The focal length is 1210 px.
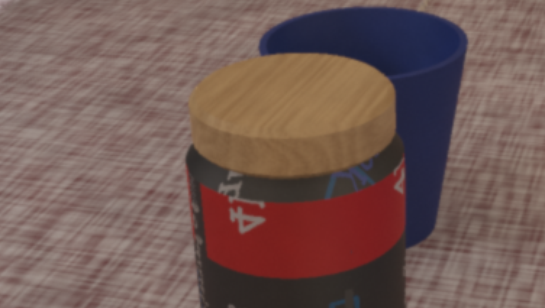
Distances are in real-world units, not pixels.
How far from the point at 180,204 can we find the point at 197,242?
178 millimetres

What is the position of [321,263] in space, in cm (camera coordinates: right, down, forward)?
(1.3, 3.1, 33.4)

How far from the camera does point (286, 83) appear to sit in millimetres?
349

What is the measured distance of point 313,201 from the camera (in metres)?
0.33

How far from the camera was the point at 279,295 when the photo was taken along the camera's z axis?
0.34 m

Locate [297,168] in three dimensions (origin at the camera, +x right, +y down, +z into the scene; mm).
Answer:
(7, 4, 323)

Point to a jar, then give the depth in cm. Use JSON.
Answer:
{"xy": [300, 253], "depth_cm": 33.2}

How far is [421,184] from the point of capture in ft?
1.54

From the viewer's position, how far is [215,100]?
1.116ft

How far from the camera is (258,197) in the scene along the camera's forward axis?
0.33 meters

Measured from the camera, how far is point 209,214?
1.116 feet

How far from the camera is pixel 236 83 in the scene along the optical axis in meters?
0.35
